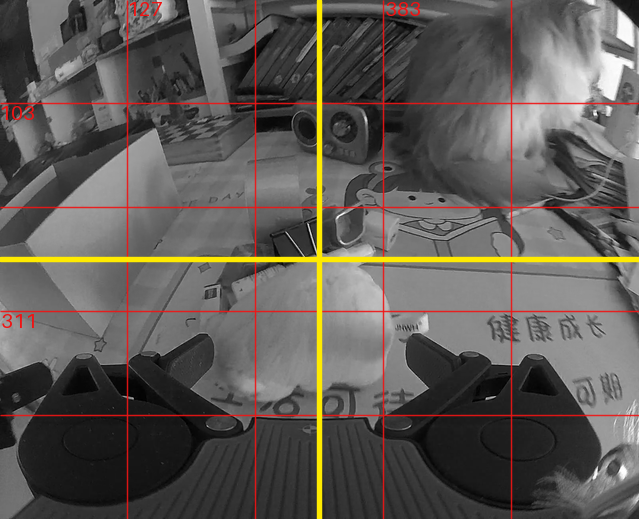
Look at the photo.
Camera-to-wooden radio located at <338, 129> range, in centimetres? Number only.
37.6
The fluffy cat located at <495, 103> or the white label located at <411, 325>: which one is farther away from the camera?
fluffy cat
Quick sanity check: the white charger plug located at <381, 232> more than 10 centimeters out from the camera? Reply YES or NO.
YES
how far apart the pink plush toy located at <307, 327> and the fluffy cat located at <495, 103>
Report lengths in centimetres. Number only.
34.9
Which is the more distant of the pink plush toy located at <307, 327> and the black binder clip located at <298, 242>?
black binder clip
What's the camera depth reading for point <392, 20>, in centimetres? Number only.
41.6
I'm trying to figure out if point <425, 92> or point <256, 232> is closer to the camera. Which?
point <256, 232>
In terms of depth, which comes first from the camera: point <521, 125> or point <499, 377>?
point <499, 377>
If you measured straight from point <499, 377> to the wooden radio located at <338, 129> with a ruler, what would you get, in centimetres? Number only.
37.4
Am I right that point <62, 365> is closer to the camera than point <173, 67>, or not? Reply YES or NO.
YES
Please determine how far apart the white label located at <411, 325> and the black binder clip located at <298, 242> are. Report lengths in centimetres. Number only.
10.5
